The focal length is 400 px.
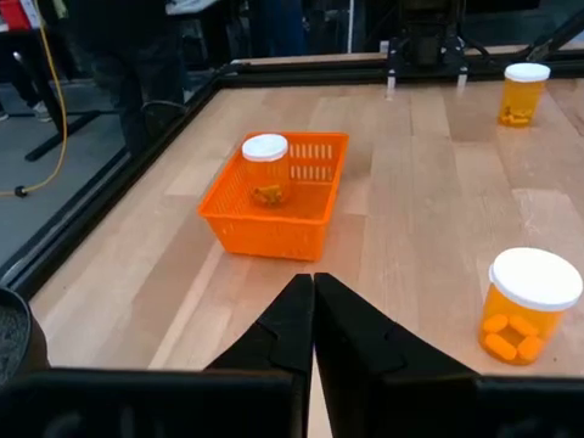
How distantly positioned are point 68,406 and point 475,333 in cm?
29.7

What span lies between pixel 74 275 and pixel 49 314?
46 millimetres

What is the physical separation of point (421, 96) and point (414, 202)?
27.4 centimetres

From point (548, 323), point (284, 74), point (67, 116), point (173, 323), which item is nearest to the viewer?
point (548, 323)

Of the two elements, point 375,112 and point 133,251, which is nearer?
point 133,251

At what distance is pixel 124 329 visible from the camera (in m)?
0.305

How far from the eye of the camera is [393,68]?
2.129 feet

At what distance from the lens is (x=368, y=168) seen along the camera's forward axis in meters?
0.465

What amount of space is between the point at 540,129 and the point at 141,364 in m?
0.516

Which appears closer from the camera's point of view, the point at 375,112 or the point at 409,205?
the point at 409,205

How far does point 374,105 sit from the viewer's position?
60.4cm

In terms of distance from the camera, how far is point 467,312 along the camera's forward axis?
298 millimetres

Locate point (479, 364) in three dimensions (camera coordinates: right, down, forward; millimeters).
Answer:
(123, 96, 265)

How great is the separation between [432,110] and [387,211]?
25.0cm

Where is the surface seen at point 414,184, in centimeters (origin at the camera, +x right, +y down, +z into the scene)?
(13.0, -3.7, 43.3)

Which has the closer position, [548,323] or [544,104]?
[548,323]

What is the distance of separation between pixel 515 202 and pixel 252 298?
271mm

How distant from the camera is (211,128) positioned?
0.592 meters

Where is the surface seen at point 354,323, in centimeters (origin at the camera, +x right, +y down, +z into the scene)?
(1.2, 2.0, 7.5)

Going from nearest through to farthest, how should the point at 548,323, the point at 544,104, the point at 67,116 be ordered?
the point at 548,323 → the point at 544,104 → the point at 67,116

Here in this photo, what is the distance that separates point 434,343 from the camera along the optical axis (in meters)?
0.280

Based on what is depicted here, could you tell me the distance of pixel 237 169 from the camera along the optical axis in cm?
40.5

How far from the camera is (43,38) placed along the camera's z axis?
6.138ft
